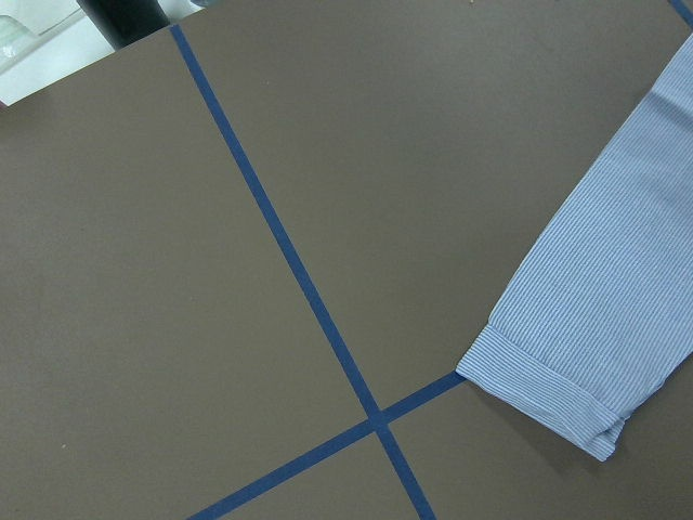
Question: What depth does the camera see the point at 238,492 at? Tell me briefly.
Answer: It's 14.4 inches away.

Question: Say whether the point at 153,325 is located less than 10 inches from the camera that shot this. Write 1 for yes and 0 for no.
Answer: 0

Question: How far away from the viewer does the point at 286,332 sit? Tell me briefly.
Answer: 15.5 inches.

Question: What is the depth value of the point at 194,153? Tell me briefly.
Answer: Depth: 17.3 inches.

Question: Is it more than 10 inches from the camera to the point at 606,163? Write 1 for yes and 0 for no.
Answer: 1

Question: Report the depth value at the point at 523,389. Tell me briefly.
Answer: I'd estimate 14.3 inches.

